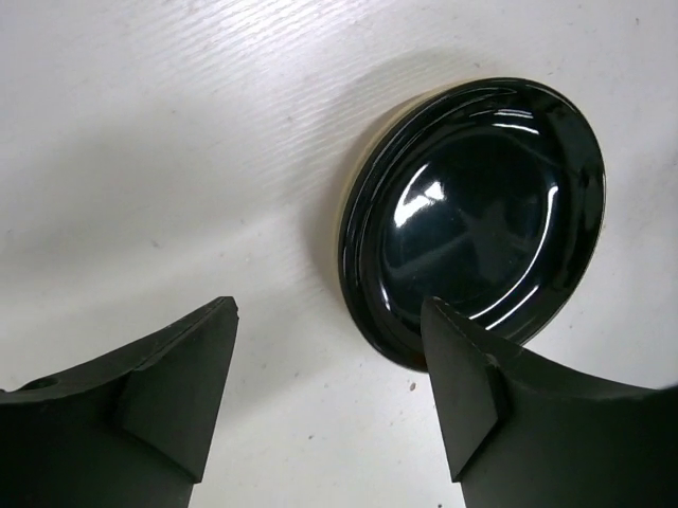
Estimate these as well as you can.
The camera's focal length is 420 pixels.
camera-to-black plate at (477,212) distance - 21.7 centimeters
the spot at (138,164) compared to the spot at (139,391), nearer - the spot at (139,391)
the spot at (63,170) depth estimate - 16.1 centimeters
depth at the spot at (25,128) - 15.3 centimeters
